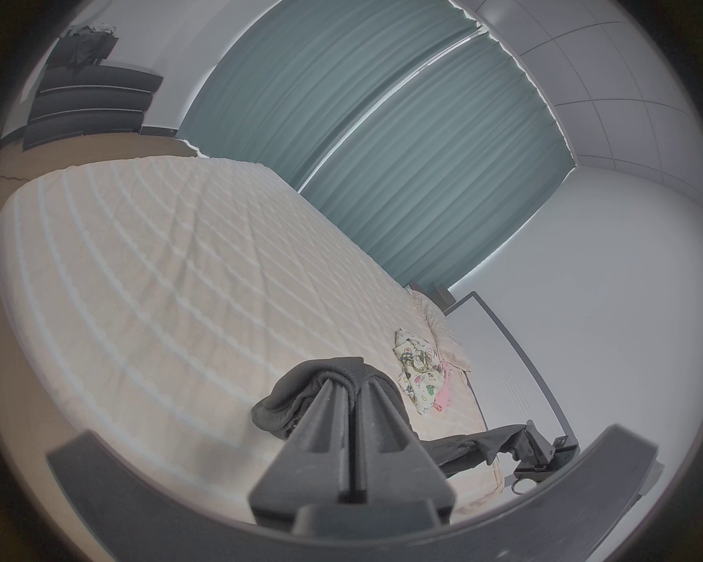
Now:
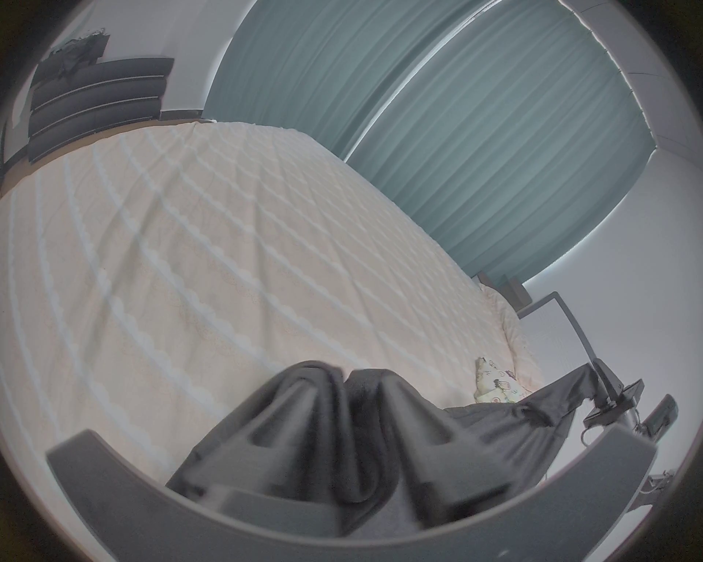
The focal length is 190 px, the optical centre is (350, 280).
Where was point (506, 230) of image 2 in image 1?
[430, 245]
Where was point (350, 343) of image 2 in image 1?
[306, 298]
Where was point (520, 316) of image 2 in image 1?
[445, 313]
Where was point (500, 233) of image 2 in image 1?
[425, 248]
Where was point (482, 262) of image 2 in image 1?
[412, 273]
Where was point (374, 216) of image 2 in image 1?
[321, 235]
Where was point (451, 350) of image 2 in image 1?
[374, 319]
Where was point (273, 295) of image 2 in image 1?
[267, 271]
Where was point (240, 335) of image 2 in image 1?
[254, 285]
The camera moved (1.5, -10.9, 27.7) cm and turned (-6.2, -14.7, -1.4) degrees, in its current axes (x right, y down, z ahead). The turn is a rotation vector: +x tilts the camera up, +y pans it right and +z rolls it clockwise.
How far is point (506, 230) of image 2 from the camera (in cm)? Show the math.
Same point in image 1: (430, 245)
Lens distortion: too large to triangulate
Depth by eye ≈ 117.5 cm
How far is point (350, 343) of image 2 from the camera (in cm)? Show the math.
Same point in image 1: (306, 298)
Lens distortion: small
With the camera's turn undone = (306, 298) rotated by (6.2, 14.7, 1.4) degrees = (355, 277)
Parallax in y = 277 - 343 = -66 px
Pixels from centre = 277 - 280 = -3 px
Depth = (focal length × move down - pixels from centre × move ahead) / parallax = (190 × (-10.9) - (-3) × 27.7) / (-66) = (-2071 - (-83.1)) / (-66) = -1987.9 / (-66) = 30.1 cm
